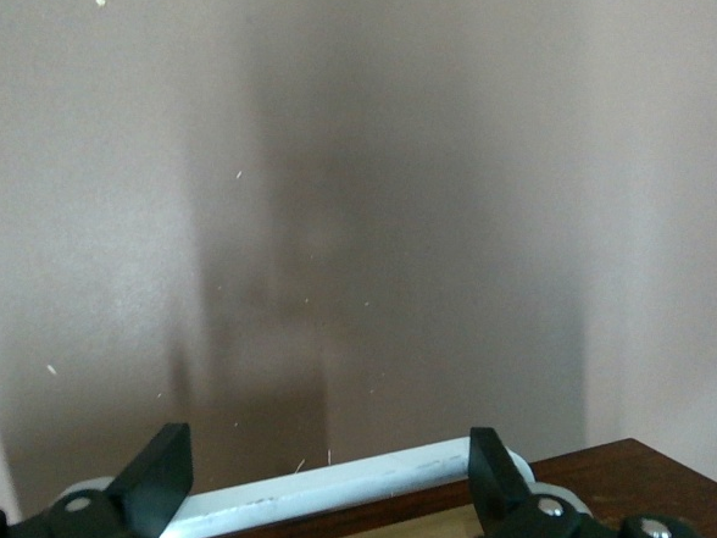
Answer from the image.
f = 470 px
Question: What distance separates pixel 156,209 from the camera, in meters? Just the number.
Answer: 0.254

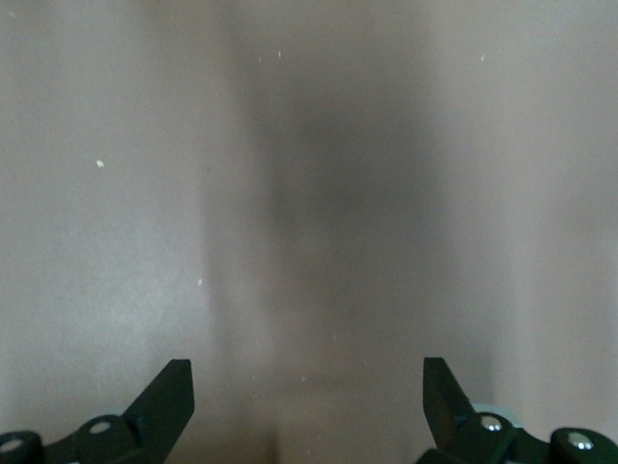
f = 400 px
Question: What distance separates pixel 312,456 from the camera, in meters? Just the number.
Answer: 0.299

